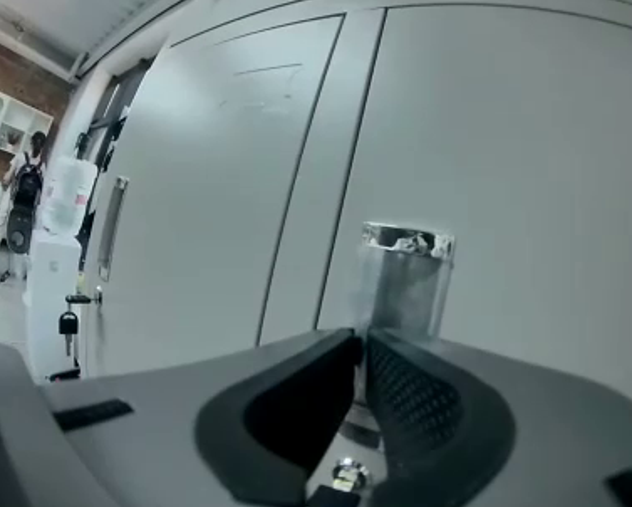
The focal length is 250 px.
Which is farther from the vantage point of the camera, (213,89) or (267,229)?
(213,89)

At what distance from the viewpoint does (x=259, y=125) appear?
0.15 m

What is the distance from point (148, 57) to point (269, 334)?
323.4 centimetres

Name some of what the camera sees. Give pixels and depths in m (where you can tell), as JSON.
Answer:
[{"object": "closed locker door", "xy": [580, 198], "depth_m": 0.071}, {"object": "small lock", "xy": [347, 474]}, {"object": "recessed handle", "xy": [404, 267], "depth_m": 0.118}]

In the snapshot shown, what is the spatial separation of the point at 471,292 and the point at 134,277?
0.25 m

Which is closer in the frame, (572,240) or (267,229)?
(572,240)

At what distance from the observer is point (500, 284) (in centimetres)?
8.9

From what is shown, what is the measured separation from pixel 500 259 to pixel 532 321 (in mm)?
30

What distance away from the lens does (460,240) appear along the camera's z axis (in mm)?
97

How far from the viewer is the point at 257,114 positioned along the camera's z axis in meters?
0.15

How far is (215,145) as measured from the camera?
17.0 cm

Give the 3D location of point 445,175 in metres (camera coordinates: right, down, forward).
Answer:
(0.058, -0.034, 0.100)

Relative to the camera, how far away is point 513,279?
86 millimetres

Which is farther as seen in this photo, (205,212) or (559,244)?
(205,212)

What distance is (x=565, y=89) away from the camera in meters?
0.07

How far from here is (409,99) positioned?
0.354 feet

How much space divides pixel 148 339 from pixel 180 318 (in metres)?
0.05

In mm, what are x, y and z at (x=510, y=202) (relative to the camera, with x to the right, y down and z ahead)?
(82, -19, 87)
